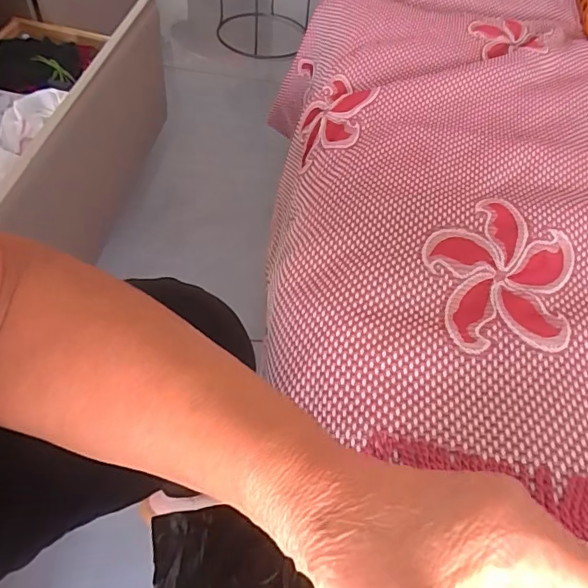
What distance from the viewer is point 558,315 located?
36.3cm

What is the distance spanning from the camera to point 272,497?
193mm

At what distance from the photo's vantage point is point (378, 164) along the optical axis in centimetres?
47.4

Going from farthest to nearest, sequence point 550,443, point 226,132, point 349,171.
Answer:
point 226,132, point 349,171, point 550,443

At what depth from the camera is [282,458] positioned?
19.7 cm

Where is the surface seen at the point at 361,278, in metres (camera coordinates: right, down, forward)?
(0.058, -0.015, 0.402)

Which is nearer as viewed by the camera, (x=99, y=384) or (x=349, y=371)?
(x=99, y=384)

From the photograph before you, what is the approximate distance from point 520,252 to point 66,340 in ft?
1.119

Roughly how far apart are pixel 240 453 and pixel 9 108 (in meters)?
0.642

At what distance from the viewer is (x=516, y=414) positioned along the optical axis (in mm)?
328

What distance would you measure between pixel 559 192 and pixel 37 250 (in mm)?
434

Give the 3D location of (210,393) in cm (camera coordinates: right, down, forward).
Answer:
(-3.5, 4.2, 22.2)

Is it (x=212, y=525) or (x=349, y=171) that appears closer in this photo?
(x=212, y=525)

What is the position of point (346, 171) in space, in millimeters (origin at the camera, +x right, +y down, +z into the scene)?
(56, -128, 480)

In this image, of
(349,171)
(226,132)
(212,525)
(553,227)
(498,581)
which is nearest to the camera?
(498,581)

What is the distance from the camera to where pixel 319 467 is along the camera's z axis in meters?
0.191

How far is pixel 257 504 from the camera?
0.198 meters

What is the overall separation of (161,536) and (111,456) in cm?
17.4

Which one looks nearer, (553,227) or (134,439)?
(134,439)

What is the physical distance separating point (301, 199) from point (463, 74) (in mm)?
264

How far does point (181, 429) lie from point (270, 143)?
3.618ft

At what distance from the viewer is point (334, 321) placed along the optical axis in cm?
38.6

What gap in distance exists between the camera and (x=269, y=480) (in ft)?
0.640
